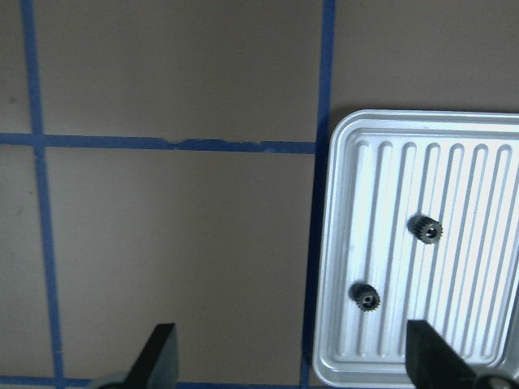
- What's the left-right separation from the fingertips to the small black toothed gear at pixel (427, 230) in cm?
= 13.4 right
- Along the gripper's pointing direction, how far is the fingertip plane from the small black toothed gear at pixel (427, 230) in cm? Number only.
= 17.3
